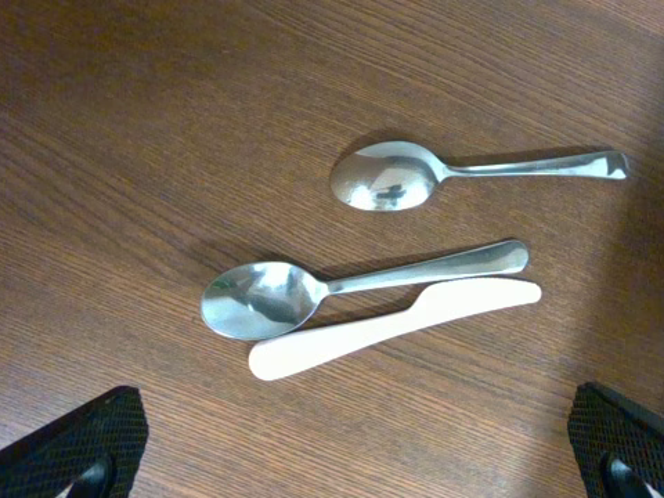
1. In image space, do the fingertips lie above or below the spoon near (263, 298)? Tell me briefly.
In the shot, the fingertips are below the spoon near (263, 298).
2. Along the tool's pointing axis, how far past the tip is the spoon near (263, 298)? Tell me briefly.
Something like 13.4 cm.
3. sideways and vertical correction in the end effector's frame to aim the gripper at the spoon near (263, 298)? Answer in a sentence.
You'd move 5.2 cm left and 5.7 cm down.
